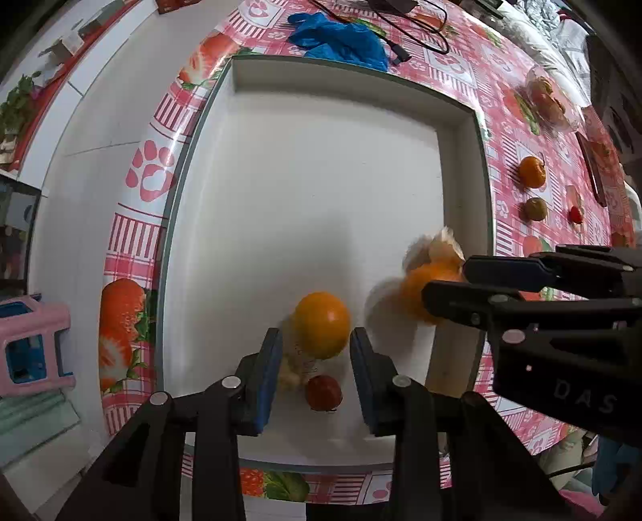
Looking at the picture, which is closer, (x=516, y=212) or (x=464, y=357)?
(x=464, y=357)

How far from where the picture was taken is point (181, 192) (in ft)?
0.41

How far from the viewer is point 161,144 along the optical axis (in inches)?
5.36

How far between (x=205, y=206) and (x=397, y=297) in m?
0.15

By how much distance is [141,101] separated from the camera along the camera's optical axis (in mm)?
173

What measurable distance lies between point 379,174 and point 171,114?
0.17m

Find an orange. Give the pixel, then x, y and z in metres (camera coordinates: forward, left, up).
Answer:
[321,324], at (0.121, -0.003, -0.025)

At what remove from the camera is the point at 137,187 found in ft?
0.42

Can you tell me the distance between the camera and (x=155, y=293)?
14.9 centimetres

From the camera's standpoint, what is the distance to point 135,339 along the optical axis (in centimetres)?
14.0

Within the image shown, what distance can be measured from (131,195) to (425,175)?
0.22 meters

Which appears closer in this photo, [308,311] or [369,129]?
[308,311]

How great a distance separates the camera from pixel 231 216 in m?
0.16

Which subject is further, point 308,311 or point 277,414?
point 277,414

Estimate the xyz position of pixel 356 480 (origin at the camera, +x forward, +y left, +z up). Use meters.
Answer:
(0.156, -0.036, -0.179)

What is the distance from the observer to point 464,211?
0.548 feet

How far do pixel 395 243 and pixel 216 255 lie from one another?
12.2cm

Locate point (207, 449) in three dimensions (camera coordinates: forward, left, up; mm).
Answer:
(44, 26, -43)
